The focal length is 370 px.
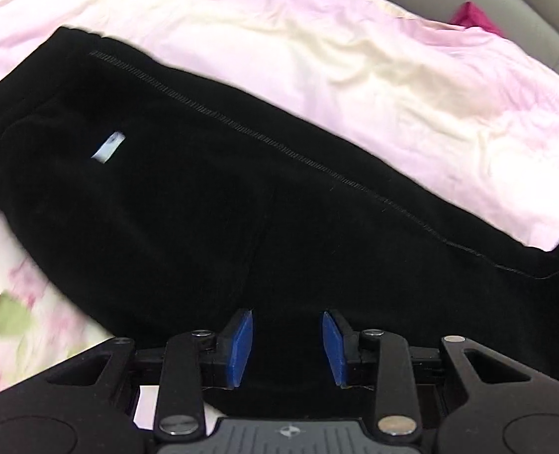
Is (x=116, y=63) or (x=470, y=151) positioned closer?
(x=116, y=63)

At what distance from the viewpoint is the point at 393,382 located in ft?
0.245

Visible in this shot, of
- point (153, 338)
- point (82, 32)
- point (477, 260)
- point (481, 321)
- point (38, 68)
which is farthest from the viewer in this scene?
point (477, 260)

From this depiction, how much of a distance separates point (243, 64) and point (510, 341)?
1.507 feet

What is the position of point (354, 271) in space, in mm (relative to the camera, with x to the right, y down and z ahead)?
(64, 38, 310)

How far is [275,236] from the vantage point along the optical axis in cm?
29.3

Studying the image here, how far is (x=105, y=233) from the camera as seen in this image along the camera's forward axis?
0.206 m

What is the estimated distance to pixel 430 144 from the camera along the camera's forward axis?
1.622ft

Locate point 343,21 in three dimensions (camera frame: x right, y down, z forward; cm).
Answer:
(10.2, -33.6, 53.0)

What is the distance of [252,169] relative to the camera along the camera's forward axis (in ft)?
1.022

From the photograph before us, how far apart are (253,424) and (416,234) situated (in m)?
0.337

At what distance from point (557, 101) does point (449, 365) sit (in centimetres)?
104.4

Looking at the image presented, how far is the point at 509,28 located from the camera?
2.877 ft

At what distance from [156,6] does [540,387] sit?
0.560 m

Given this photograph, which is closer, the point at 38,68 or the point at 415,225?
the point at 38,68

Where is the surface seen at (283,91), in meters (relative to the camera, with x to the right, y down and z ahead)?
(0.004, -0.162, 0.424)

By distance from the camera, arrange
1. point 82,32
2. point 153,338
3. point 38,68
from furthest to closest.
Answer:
1. point 82,32
2. point 38,68
3. point 153,338

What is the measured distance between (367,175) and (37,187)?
0.298 meters

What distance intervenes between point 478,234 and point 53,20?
23.67 inches

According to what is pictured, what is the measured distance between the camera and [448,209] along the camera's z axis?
1.344 ft

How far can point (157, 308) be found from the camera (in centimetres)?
21.0

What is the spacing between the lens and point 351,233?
0.326m

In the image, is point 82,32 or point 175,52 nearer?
point 82,32
